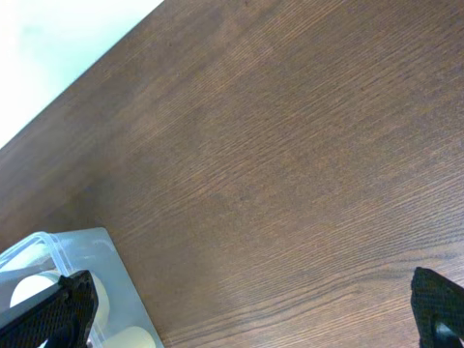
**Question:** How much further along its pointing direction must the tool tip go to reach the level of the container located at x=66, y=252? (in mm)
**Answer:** 219

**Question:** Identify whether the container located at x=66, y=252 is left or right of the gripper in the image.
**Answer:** left

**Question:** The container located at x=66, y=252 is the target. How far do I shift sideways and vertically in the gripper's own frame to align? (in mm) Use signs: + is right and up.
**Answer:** -212, -165

